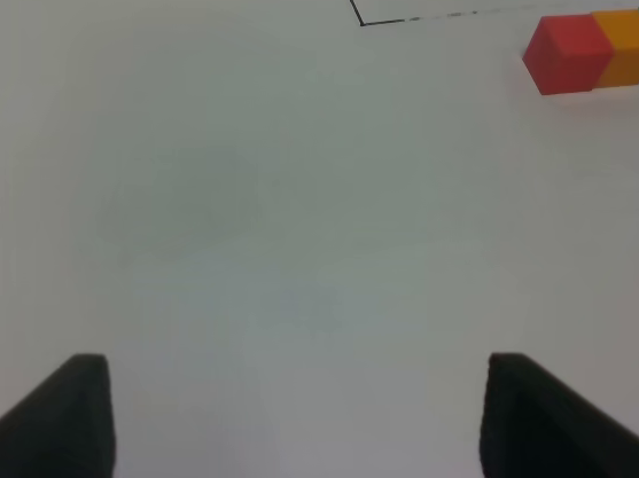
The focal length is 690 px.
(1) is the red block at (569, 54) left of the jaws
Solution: No
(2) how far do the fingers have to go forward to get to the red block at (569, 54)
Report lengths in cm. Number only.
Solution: 37
